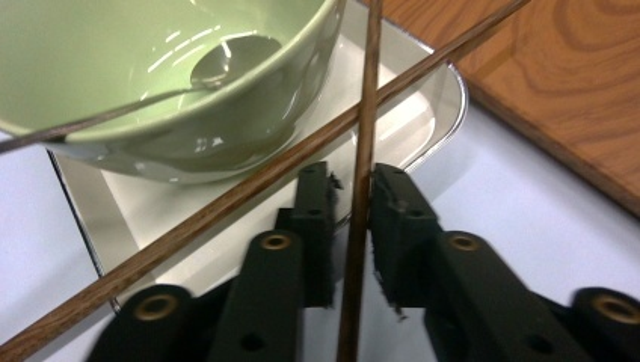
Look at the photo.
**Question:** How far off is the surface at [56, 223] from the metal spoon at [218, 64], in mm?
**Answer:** approx 102 millimetres

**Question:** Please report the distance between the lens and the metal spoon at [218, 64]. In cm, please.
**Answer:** I'd estimate 14.6 centimetres.

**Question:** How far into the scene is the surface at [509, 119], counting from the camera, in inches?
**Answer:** Its depth is about 5.0 inches.

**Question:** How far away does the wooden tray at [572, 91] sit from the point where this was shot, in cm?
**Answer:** The wooden tray at [572, 91] sits about 13.2 centimetres away.

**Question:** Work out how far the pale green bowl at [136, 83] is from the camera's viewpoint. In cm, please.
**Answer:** The camera is 14.9 centimetres from the pale green bowl at [136, 83].

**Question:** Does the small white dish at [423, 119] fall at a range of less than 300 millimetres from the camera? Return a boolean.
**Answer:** True

